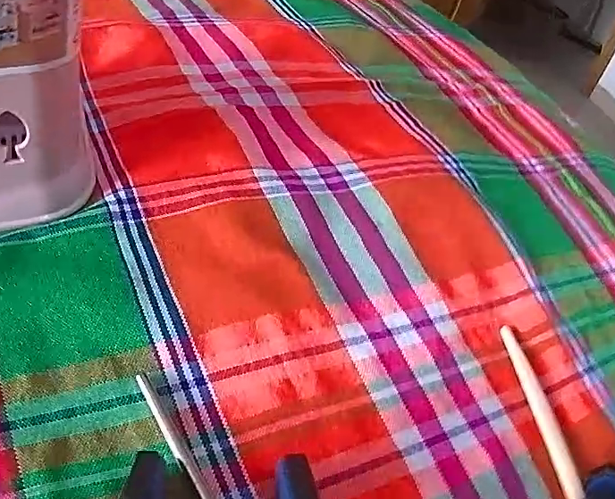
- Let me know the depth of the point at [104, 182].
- 17.5 centimetres
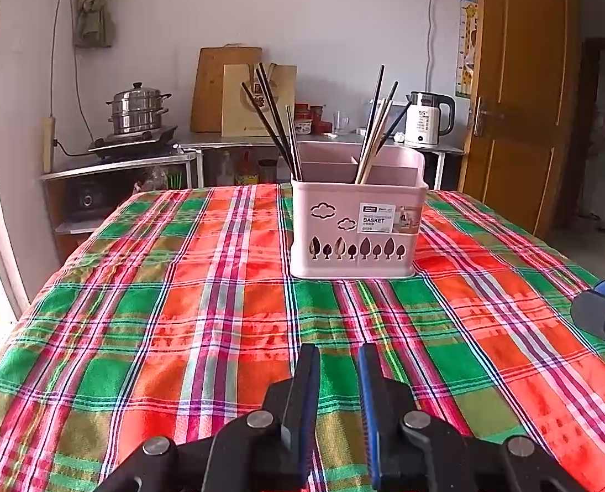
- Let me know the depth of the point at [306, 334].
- 29.5 centimetres
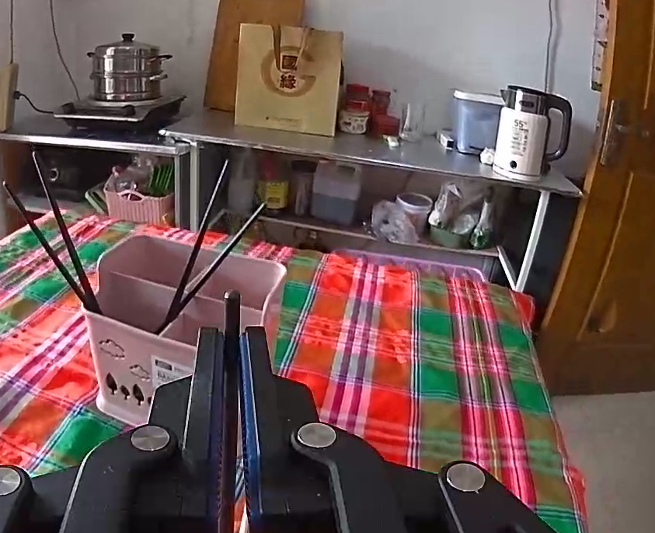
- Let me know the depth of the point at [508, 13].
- 141.9 centimetres
